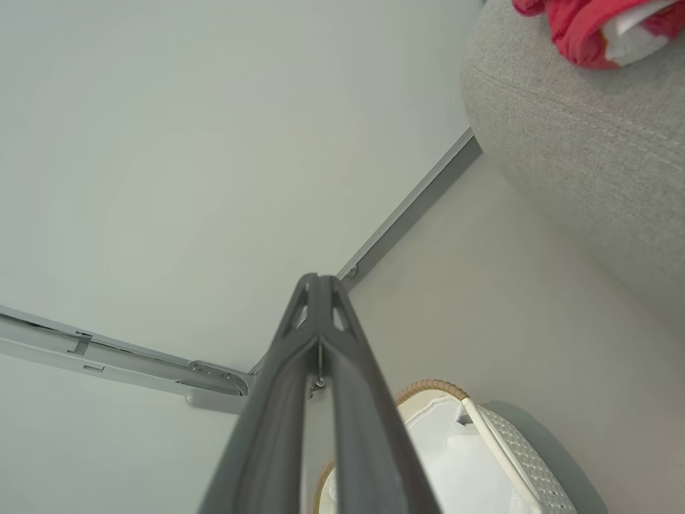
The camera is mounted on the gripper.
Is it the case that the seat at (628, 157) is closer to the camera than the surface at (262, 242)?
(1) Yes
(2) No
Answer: 1
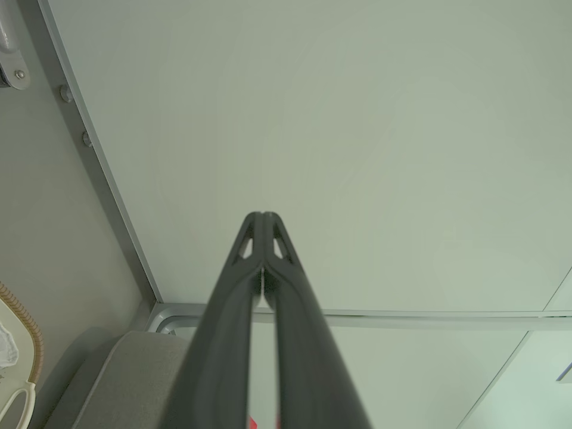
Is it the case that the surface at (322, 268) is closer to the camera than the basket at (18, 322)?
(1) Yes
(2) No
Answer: 2
